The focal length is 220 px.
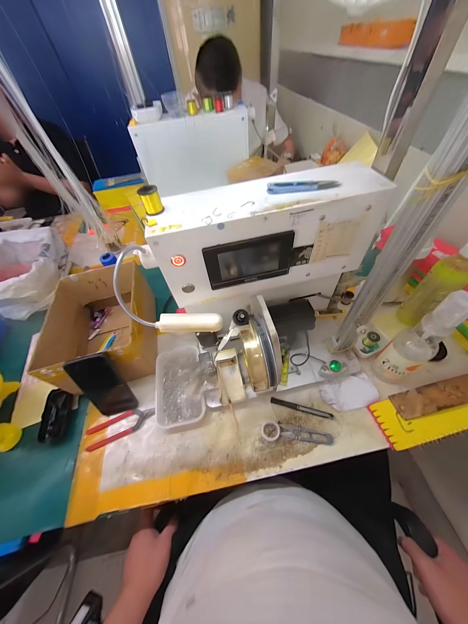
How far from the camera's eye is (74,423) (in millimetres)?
465

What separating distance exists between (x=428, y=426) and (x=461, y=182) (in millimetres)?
384

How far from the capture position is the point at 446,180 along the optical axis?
0.674 ft

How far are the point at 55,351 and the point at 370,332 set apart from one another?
2.247 feet

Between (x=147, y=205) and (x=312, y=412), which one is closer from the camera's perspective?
(x=147, y=205)

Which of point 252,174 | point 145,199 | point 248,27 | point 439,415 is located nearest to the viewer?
point 145,199

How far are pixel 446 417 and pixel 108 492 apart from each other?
612 mm

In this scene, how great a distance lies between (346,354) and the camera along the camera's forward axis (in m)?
0.481

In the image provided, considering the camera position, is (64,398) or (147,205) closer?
(147,205)

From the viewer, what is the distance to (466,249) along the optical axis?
0.372m

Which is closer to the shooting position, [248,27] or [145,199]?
[145,199]

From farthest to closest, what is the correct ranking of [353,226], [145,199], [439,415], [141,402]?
[141,402], [439,415], [353,226], [145,199]

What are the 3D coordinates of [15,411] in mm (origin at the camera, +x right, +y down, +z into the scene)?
(-504, 230, 499)

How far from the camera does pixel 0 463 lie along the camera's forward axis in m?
0.429

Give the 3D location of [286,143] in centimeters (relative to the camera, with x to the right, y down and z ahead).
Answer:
(24.6, -78.0, 100.6)

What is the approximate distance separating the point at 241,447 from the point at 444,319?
394 millimetres

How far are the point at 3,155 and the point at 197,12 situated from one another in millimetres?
1141

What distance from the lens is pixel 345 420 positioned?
424 millimetres

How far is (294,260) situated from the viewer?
0.353 metres

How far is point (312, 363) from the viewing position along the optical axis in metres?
0.475

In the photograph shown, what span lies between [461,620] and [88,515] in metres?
0.577

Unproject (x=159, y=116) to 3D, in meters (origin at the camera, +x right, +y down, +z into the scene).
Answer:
(-0.212, -0.555, 0.615)

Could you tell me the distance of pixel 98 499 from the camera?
0.385 metres
